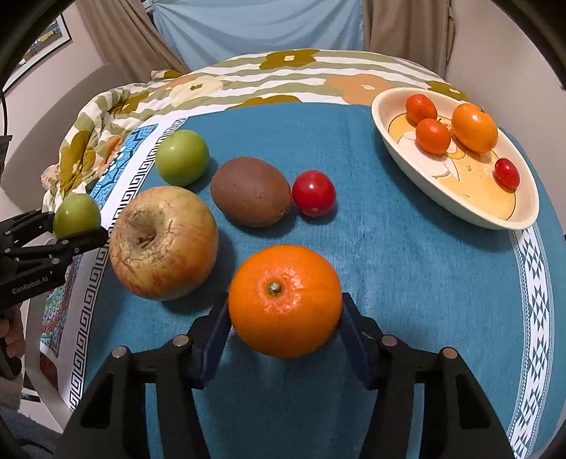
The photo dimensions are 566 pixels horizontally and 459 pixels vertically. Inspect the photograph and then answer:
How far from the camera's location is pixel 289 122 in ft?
0.741

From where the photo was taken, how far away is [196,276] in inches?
4.38

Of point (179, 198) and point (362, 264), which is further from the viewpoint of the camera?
point (362, 264)

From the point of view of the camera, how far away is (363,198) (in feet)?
0.519

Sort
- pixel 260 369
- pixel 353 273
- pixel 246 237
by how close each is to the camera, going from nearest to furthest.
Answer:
pixel 260 369 < pixel 353 273 < pixel 246 237

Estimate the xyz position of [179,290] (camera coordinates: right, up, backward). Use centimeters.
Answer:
(-5.7, -3.3, -10.7)

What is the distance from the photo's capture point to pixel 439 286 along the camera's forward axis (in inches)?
4.55

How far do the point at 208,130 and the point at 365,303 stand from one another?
25.7cm

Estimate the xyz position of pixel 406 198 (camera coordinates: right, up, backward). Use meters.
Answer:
(0.097, 0.025, -0.153)

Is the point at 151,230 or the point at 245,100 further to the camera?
the point at 245,100

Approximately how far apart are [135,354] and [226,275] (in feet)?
0.286

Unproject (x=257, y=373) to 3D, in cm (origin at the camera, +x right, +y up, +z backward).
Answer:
(-1.5, -8.5, -10.8)

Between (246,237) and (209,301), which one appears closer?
(209,301)

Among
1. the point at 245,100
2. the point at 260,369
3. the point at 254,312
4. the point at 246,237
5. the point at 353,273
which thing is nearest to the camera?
the point at 254,312

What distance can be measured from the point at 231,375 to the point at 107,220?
222 millimetres

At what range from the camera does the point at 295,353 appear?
8.7 cm

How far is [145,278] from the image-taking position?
0.312ft

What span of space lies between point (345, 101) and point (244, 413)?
711mm

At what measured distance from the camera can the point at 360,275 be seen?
13.0 centimetres

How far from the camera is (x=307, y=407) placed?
94 mm

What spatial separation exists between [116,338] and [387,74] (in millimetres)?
1037

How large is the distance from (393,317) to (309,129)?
0.631ft

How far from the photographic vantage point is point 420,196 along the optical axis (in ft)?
0.497
